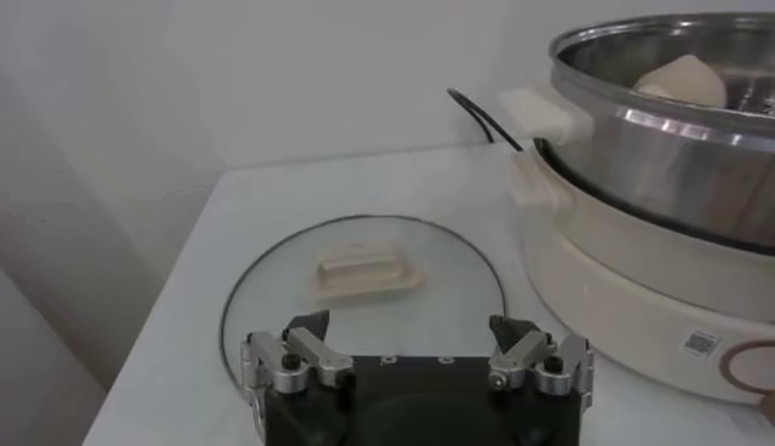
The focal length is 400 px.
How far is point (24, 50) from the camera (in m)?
0.507
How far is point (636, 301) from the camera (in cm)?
28.2
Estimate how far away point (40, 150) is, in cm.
57.8
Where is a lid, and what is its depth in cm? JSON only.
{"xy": [405, 282], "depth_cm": 36.8}
